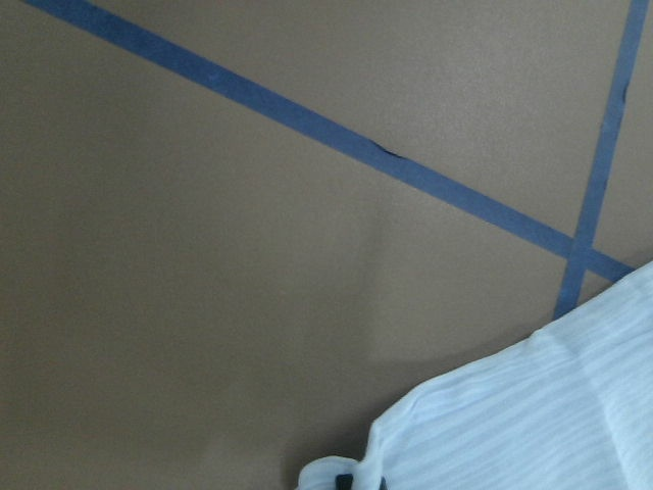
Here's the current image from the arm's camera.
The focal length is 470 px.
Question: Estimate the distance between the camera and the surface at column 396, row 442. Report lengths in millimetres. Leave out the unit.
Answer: 171

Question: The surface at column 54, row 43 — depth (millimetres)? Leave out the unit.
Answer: 158

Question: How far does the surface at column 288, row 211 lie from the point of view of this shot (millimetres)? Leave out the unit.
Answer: 172

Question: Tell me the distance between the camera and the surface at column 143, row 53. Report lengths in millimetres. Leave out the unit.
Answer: 165

